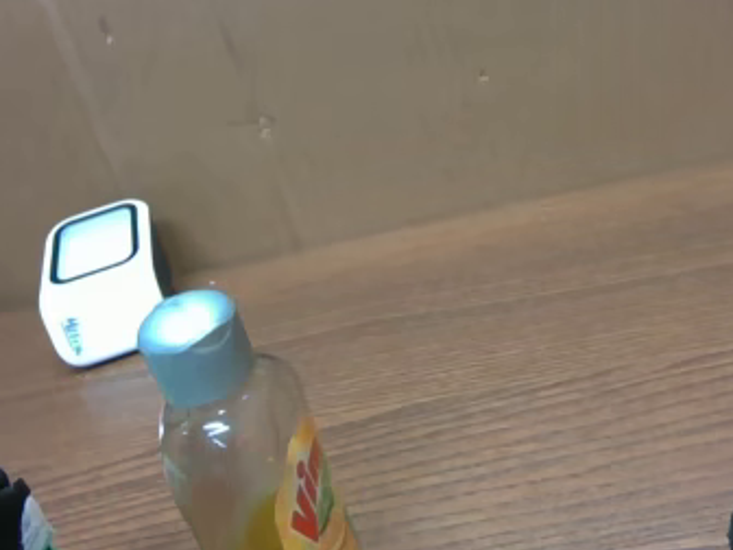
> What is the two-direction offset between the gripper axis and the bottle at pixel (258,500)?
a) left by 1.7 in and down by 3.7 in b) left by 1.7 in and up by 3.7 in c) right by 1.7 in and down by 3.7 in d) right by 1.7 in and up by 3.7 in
a)
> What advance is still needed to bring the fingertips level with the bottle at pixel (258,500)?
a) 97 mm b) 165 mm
a)
